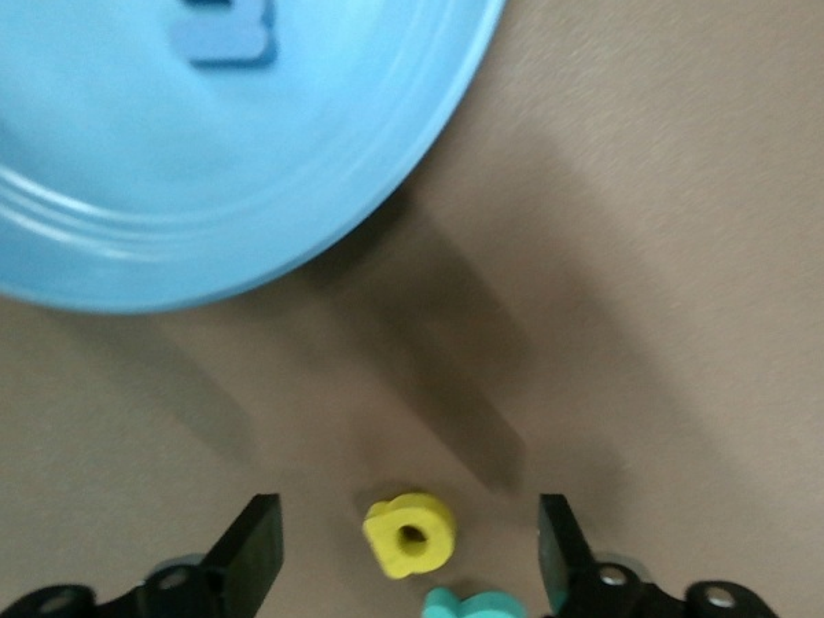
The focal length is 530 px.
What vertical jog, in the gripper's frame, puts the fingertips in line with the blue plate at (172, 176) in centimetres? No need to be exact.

10cm up

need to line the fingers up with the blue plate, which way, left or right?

left

